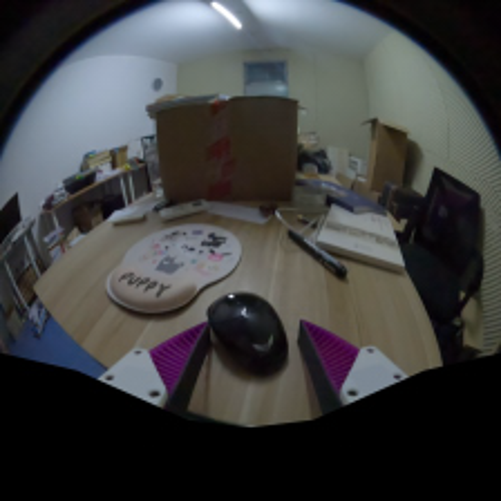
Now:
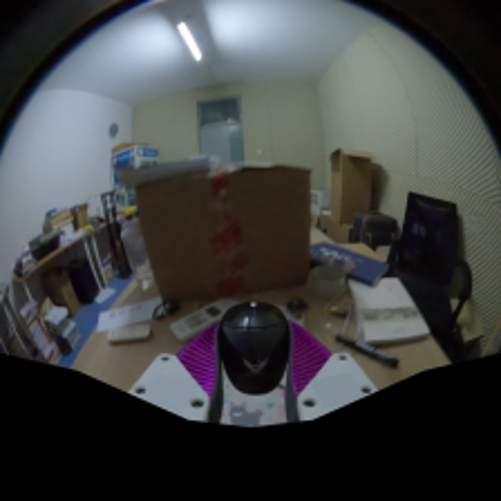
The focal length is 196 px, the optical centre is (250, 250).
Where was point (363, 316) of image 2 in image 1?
[326, 225]
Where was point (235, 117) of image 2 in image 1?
[282, 79]
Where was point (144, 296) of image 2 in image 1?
[154, 200]
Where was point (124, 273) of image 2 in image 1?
hidden
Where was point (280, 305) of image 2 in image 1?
[256, 208]
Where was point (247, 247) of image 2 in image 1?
[235, 156]
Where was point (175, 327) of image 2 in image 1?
[163, 211]
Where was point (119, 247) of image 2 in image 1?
hidden
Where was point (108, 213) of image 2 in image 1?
[147, 155]
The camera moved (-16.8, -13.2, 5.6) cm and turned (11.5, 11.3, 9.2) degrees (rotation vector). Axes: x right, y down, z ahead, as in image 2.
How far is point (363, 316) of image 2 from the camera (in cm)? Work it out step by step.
Match in image 1: (326, 225)
Lens distortion: too large to triangulate
Depth by eye ≈ 35.1 cm
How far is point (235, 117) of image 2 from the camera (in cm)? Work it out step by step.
Match in image 1: (282, 79)
Lens distortion: too large to triangulate
Depth by eye ≈ 305.3 cm
